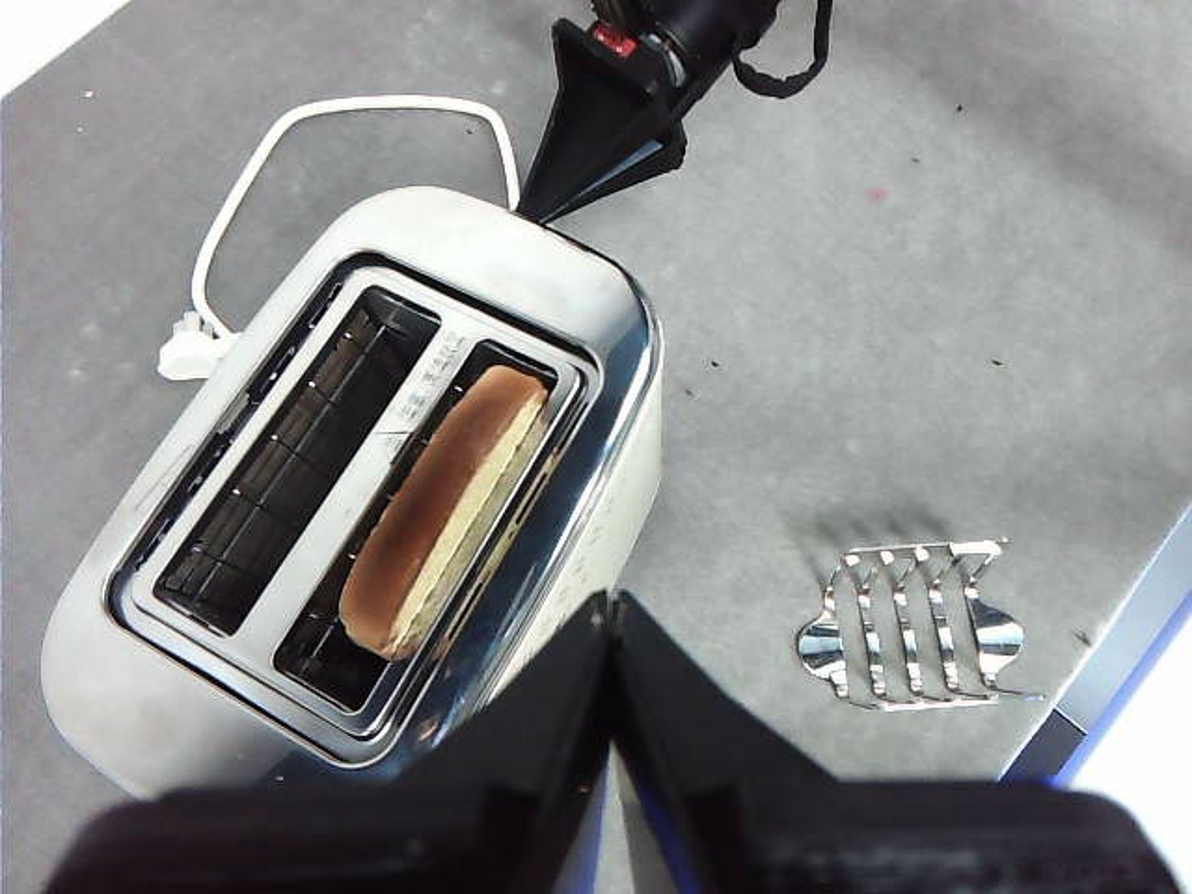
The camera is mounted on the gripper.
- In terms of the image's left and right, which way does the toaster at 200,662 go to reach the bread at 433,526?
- Right.
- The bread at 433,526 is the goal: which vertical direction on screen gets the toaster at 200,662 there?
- Up.
